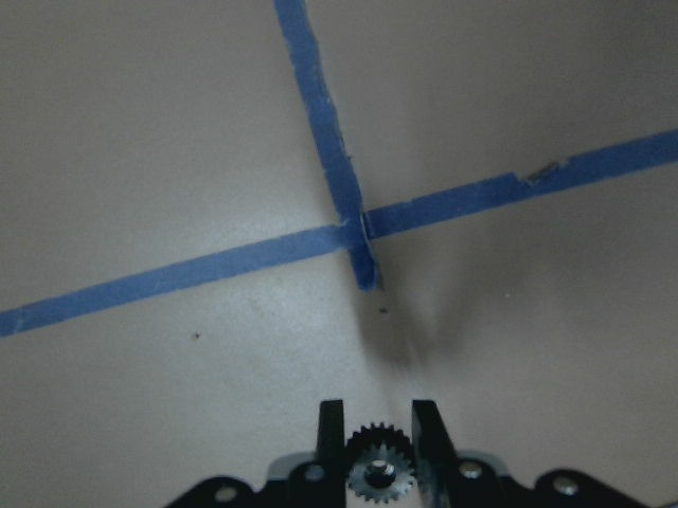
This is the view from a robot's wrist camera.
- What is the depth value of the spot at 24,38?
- It's roughly 163 mm from the lens.
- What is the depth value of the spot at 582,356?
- It's roughly 175 mm from the lens.
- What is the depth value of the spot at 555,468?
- It's roughly 189 mm from the lens.
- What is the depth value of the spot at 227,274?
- It's roughly 180 mm from the lens.
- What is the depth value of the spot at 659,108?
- It's roughly 150 mm from the lens.
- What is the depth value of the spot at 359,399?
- It's roughly 189 mm from the lens.
